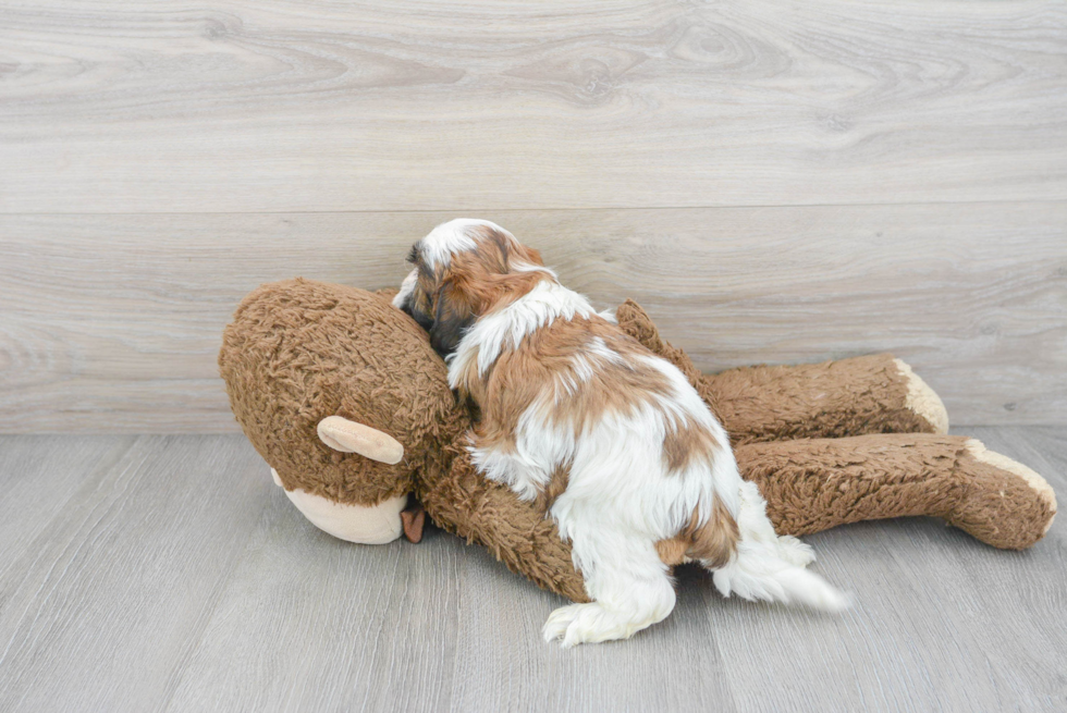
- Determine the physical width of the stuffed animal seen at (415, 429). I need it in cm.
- It measures about 24.3cm.
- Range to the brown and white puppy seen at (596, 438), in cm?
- The brown and white puppy seen at (596, 438) sits about 63.1cm away.
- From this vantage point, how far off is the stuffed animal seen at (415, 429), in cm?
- The camera is 68.7cm from the stuffed animal seen at (415, 429).
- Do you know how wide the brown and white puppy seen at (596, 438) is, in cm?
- I'd say 14.9cm.
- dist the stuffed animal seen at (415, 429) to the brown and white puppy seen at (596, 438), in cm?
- They're about 14.7cm apart.
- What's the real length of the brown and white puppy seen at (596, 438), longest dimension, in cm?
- I'd put the brown and white puppy seen at (596, 438) at 40.2cm.
